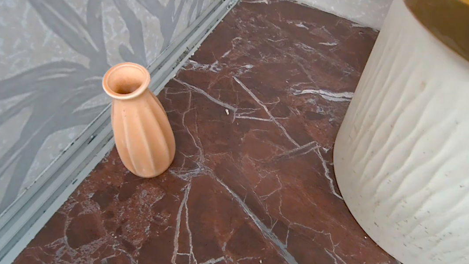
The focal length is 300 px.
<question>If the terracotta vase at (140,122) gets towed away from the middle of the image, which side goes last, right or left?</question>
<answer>right</answer>
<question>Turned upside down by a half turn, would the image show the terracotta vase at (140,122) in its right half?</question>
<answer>yes</answer>
